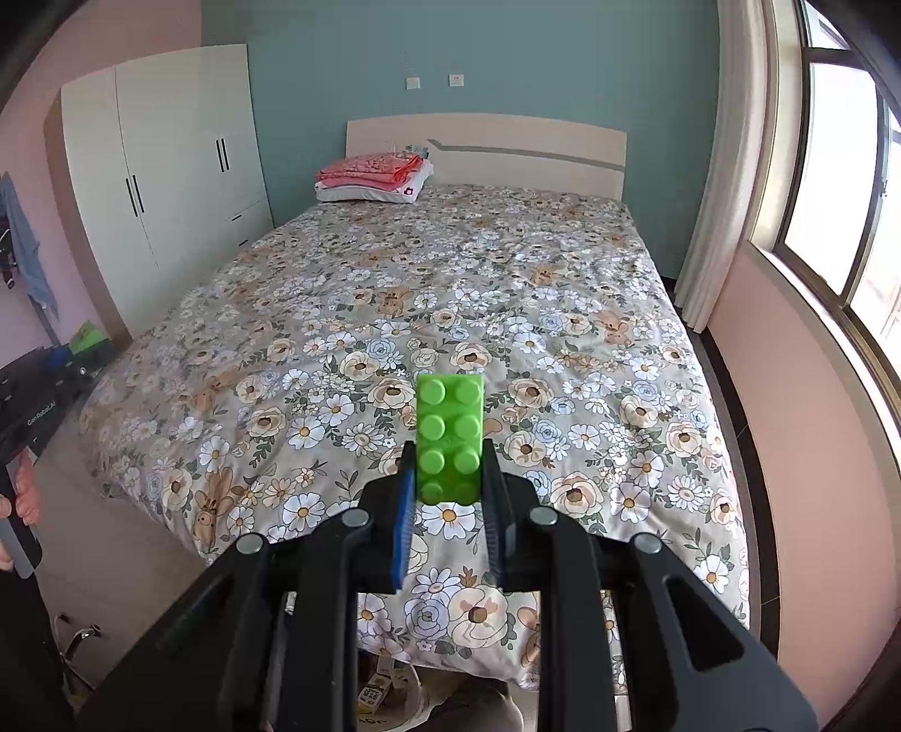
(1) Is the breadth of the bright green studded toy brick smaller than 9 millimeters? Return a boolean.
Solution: false
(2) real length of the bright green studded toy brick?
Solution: 41 millimeters
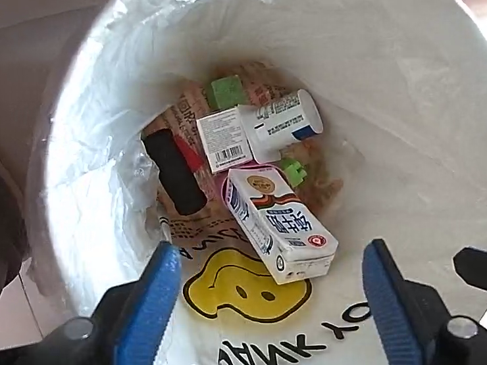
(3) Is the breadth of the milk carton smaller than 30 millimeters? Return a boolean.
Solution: false
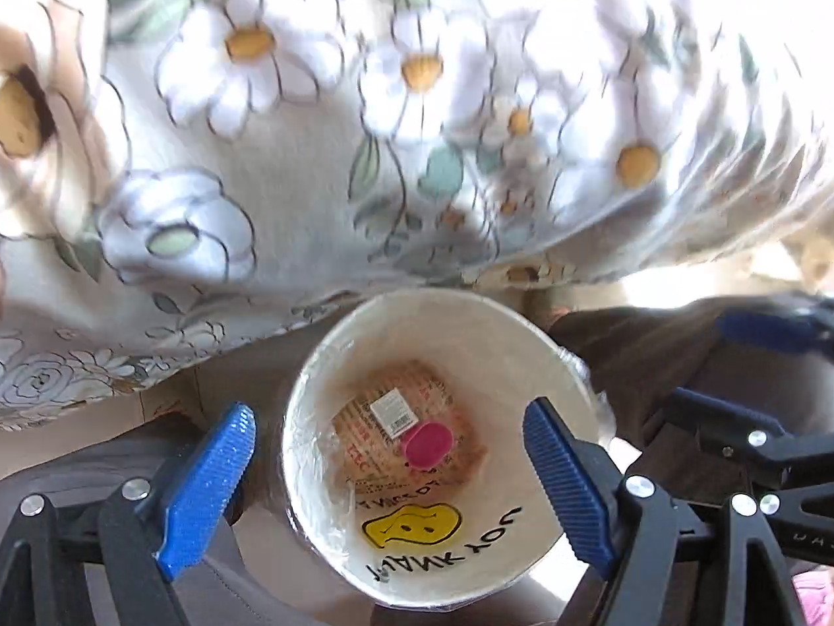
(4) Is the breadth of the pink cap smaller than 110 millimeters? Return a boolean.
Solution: true
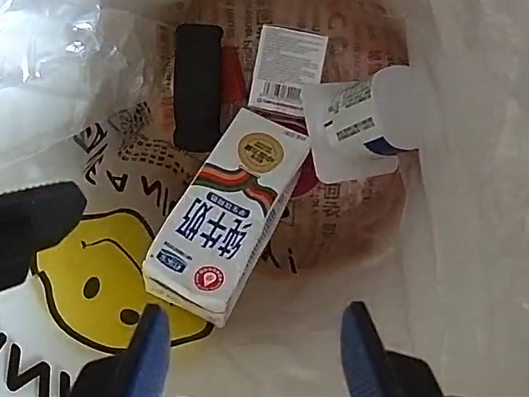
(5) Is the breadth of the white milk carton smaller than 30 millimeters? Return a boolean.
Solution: false
